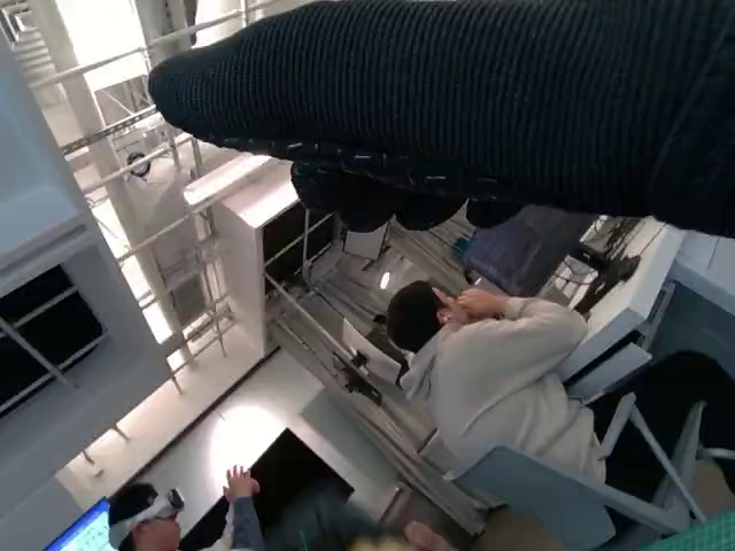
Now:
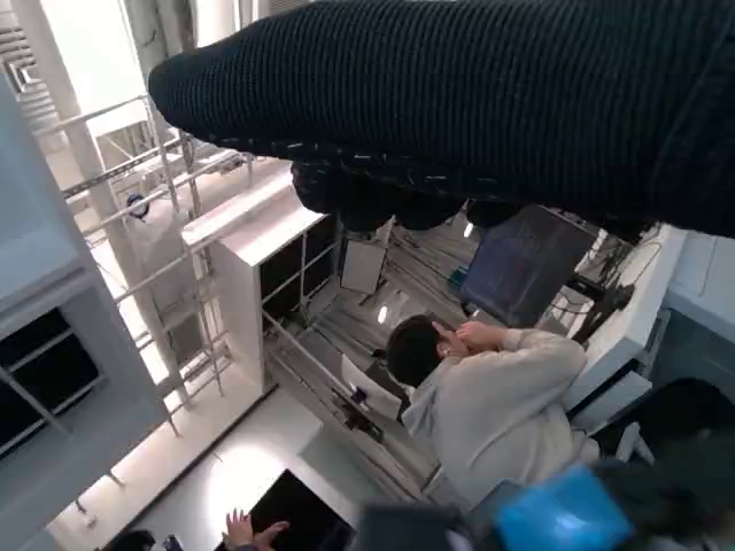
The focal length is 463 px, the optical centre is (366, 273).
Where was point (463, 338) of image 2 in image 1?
[464, 305]
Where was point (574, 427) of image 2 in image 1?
[571, 396]
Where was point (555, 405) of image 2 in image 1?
[553, 374]
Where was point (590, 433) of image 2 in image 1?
[586, 402]
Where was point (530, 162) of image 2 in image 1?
on the gripper
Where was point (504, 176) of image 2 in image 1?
on the gripper
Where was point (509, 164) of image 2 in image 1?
on the gripper
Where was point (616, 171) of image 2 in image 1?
on the gripper
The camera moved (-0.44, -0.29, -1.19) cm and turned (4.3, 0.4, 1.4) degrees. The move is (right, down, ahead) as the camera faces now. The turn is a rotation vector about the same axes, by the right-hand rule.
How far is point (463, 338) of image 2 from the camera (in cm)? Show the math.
Same point in image 1: (464, 305)
Lens distortion: small
Without the rotation = (464, 305) rotated by (-4.3, -0.4, -1.4) degrees = (463, 338)
Disparity in x = 463 - 463 = 0 px, too small to triangulate
Depth ~ 137.8 cm
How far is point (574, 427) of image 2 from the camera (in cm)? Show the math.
Same point in image 1: (571, 396)
Lens distortion: small
Without the rotation = (571, 396) rotated by (-4.3, -0.4, -1.4) degrees = (575, 428)
Disparity in x = 575 - 574 = 1 px, too small to triangulate
Depth ~ 117.2 cm
